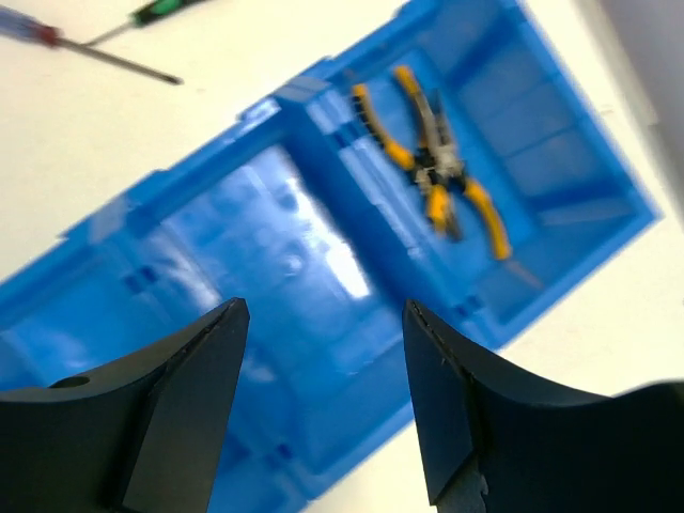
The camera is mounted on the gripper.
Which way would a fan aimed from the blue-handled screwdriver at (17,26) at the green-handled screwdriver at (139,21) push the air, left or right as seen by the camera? right
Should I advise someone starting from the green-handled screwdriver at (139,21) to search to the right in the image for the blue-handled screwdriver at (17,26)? no
